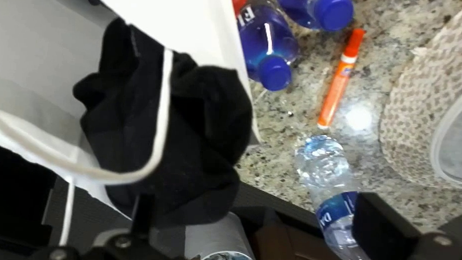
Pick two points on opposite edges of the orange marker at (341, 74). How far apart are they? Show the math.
Real size ≈ 12.7 cm
Edges: (321, 128), (359, 29)
Size in the image = √((359 - 321)² + (128 - 29)²) = 106 px
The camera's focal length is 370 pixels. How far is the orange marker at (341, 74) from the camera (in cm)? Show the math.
Depth = focal length · real size / size in the image = 370 · 12.7 / 106 = 44.3 cm
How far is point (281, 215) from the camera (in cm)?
223.5
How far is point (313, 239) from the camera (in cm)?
224.0
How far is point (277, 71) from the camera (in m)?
0.357
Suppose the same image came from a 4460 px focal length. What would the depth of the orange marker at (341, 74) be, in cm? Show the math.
Depth = focal length · real size / size in the image = 4460 · 12.7 / 106 = 534.4 cm
